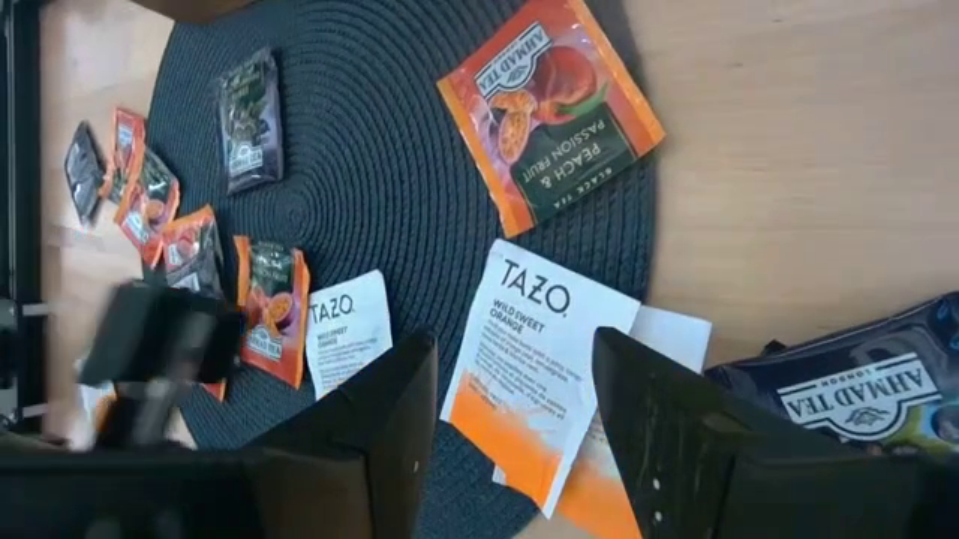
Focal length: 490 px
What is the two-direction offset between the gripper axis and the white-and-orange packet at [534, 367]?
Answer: 0.9 cm to the right and 3.8 cm down
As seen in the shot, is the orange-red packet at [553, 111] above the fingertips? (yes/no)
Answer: yes
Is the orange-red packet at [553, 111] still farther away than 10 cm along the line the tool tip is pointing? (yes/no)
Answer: no
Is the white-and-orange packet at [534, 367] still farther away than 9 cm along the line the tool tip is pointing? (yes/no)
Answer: no
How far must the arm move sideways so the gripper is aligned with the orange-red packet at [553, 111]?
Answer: 1.5 cm to the right
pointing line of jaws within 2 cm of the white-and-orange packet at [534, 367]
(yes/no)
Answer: no
